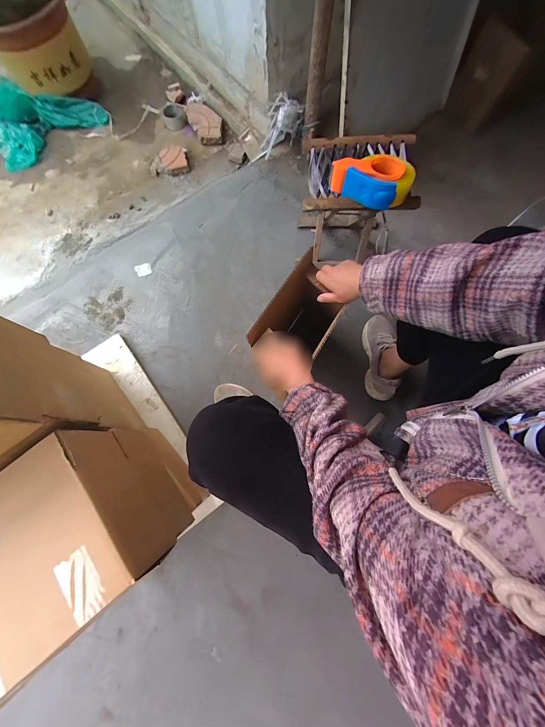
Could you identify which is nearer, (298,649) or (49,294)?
(298,649)

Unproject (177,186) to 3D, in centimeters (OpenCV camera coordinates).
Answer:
(-36.3, -67.2, 101.0)

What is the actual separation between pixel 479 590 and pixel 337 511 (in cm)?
13.9

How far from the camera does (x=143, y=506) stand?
0.444m

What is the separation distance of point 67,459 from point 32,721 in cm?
71.2

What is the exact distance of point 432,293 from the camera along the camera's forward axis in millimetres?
390

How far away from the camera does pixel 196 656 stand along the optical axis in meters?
0.608

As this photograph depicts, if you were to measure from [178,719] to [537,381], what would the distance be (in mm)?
936

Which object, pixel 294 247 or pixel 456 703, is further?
pixel 294 247

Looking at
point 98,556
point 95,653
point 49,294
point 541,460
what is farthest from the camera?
point 49,294

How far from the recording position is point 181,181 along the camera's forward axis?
1.019m

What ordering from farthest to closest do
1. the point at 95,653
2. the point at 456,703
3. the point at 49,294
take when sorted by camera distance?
the point at 49,294 > the point at 95,653 > the point at 456,703

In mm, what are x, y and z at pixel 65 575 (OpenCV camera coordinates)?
(-261, 267, 334)

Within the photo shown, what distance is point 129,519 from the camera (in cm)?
39.3

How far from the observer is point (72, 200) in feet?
3.370

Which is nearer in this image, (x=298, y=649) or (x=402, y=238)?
(x=298, y=649)

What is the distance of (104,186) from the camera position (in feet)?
3.386

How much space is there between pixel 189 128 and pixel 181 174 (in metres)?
0.248

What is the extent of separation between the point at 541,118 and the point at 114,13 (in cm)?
192.9

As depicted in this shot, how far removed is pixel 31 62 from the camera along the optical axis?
964 mm

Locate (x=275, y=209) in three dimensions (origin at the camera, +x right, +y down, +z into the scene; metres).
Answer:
(0.011, -0.545, 0.937)

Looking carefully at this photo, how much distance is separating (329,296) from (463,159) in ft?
3.287

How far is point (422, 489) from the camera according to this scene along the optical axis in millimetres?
214
